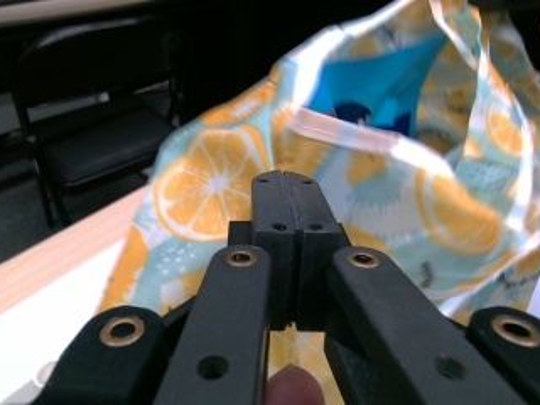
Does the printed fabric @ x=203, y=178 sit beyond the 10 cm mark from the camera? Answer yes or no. Yes.
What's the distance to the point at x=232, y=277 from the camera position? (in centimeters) Roughly 7.0 cm.
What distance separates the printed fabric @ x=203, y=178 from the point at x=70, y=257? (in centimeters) Roughly 35.1 cm.
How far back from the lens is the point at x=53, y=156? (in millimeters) Roughly 956 mm.
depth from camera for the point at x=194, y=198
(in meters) Roughly 0.138 m.
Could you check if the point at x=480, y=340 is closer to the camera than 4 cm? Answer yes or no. No.
